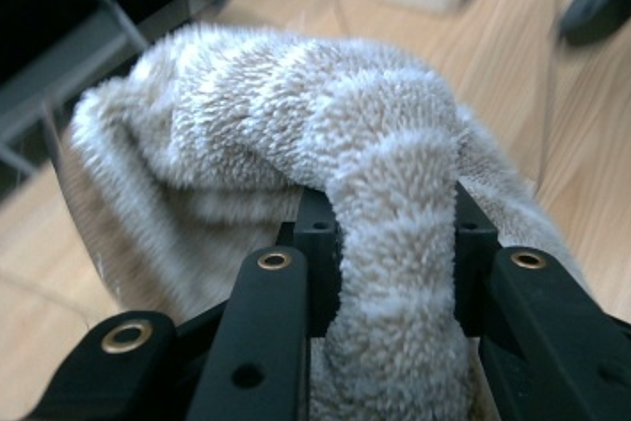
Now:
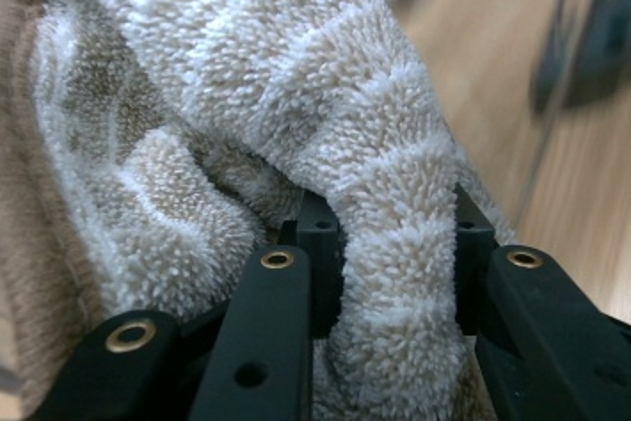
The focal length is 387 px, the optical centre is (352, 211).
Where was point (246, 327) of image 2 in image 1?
on the gripper
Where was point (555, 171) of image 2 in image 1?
[598, 179]
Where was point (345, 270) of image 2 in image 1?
moved
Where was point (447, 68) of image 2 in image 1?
[505, 101]
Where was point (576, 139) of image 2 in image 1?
[617, 153]
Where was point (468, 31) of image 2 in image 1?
[522, 69]
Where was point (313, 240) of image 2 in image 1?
on the gripper
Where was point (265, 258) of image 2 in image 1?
on the gripper
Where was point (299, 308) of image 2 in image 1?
on the gripper
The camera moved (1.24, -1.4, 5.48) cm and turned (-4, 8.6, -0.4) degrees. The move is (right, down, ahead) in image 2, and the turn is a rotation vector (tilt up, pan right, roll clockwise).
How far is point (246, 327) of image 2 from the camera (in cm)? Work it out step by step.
In image 1: it moves with the camera, so can't triangulate
Depth: about 5.8 cm
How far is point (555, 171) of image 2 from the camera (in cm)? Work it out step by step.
In image 1: (598, 179)
Lens distortion: small
Without the rotation = (598, 179) rotated by (4, -8.6, 0.4) degrees = (525, 157)
Parallax in x = 525 - 555 = -30 px
Pixels from centre = 525 - 352 = 173 px
Depth = (focal length * move right - pixels from centre * move ahead) / parallax = (387 * 1.24 - 173 * 5.48) / (-30) = (479.88 - 948.04) / (-30) = -468.16 / (-30) = 15.6 cm
